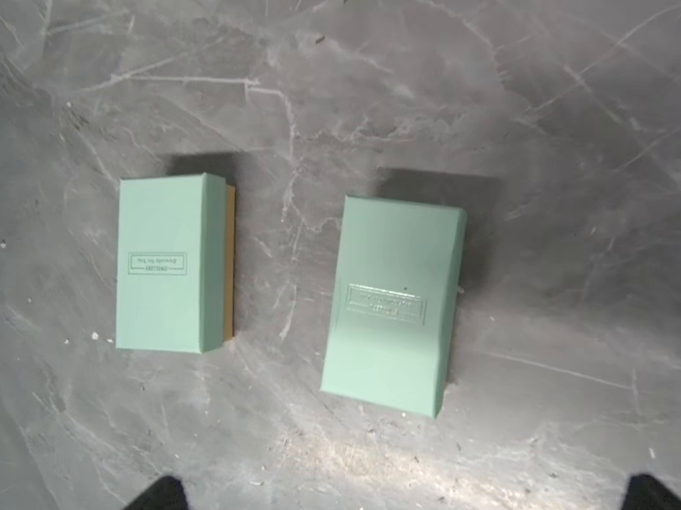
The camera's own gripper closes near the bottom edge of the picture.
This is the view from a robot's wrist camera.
### What is the remaining forward travel for the fingers to reach the mint-green box at (x=393, y=312)?
Roughly 3.6 in

